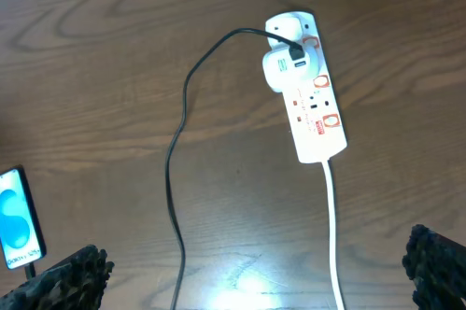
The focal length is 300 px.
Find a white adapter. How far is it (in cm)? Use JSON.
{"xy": [297, 77], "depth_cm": 37.5}
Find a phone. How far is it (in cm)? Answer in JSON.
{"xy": [8, 192], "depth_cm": 50.7}
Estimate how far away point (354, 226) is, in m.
0.40
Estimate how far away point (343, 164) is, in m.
0.41
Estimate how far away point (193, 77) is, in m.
0.46
